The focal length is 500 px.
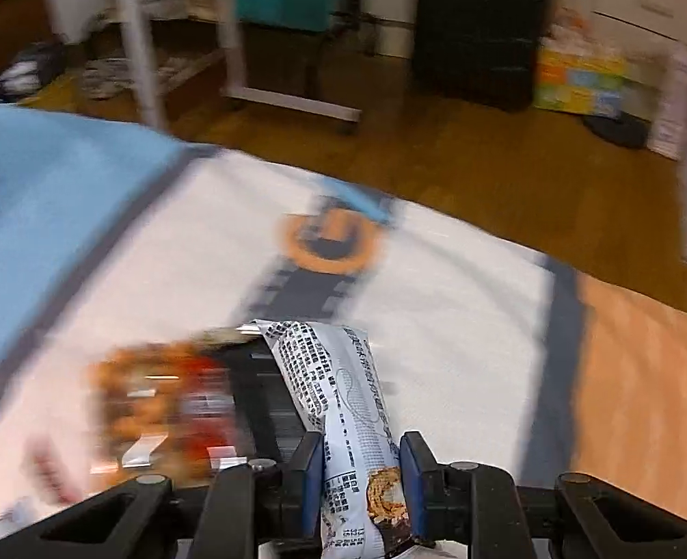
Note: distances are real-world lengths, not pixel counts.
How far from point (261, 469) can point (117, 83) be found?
1.67 meters

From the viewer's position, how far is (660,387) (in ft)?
0.88

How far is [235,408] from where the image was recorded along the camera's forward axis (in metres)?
0.24

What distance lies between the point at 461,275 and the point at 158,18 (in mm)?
1596

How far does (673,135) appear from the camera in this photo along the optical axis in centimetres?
123.0

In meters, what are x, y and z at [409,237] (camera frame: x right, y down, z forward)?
(0.048, -0.031, 0.372)

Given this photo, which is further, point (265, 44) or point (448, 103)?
point (265, 44)

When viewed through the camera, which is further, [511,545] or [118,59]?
[118,59]

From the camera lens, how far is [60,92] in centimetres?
108.9

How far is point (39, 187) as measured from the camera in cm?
42.7

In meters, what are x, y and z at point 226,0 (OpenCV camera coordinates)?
(-0.295, -0.708, 1.125)

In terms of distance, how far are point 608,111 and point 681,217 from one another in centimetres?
43.2

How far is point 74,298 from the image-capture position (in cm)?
33.3

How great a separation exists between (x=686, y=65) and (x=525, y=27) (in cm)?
47.5

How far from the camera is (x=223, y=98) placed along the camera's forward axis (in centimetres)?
139.0

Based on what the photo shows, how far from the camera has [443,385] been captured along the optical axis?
0.906 ft

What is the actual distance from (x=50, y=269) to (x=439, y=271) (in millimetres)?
295

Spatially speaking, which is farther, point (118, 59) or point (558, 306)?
point (118, 59)

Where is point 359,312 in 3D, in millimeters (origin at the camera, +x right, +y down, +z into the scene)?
(10, 20, 319)

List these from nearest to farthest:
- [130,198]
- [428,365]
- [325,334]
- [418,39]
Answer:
[325,334] < [428,365] < [130,198] < [418,39]

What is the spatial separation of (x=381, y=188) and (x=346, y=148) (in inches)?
6.81

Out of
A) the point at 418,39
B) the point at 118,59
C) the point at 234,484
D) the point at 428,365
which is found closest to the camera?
the point at 234,484

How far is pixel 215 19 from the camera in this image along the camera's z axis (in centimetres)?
138.7
